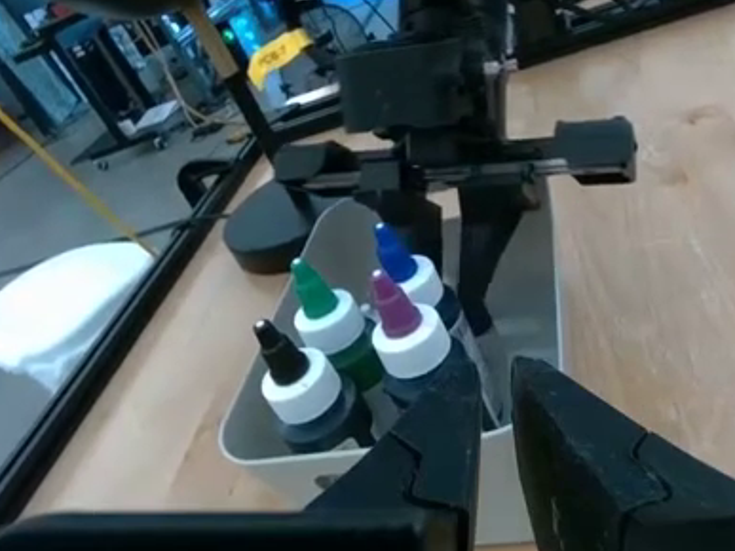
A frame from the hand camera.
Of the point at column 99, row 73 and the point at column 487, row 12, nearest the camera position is the point at column 487, row 12.
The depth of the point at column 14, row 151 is 596.4 centimetres.
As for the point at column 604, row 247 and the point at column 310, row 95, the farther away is the point at column 310, row 95.
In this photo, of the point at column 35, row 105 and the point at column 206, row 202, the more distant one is the point at column 35, row 105.
